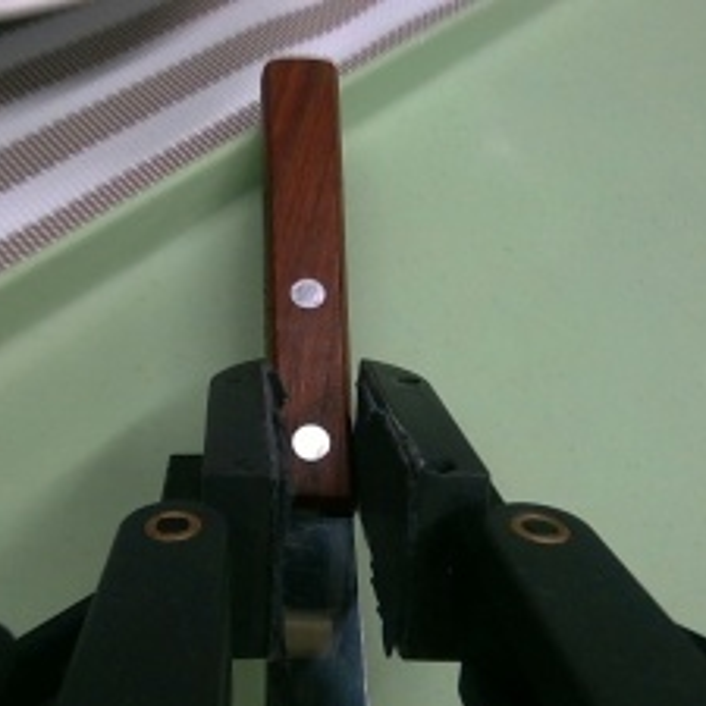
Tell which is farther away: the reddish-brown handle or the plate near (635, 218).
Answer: plate
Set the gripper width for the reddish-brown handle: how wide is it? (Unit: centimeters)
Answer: 1.2
